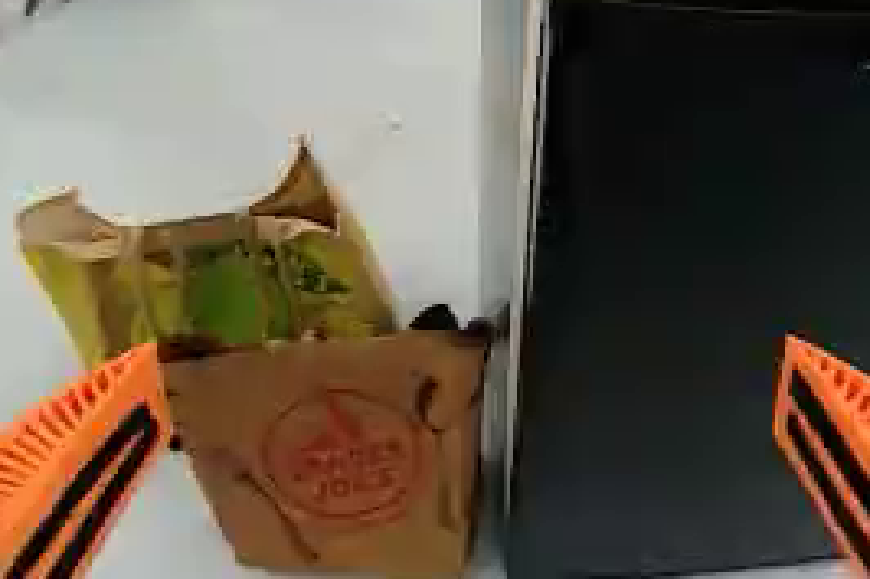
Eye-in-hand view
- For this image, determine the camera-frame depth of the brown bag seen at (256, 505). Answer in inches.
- roughly 35.3in
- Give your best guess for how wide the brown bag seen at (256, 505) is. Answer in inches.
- roughly 12.6in
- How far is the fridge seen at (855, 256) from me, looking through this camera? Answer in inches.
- roughly 23.4in
